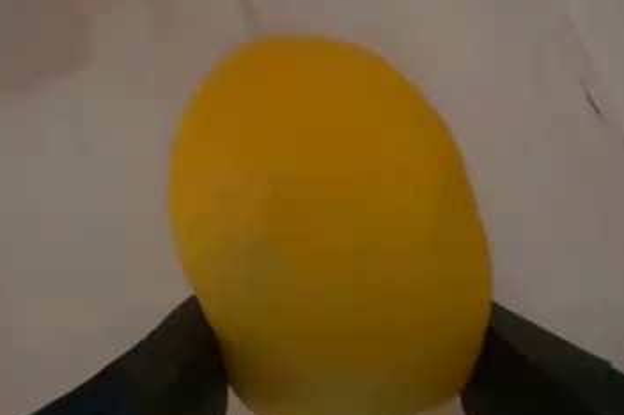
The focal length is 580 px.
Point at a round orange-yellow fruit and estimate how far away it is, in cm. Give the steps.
Pixel: (332, 238)
Edges: (195, 289), (471, 194)
Apparent span = sqrt((471 - 195)**2 + (289 - 194)**2) = 292 px
True span ~ 4.6 cm
Depth = focal length * true span / apparent span = 580 * 4.6 / 292 = 9.1 cm
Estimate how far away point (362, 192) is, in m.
0.08
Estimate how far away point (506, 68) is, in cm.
17.2
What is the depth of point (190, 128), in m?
0.09
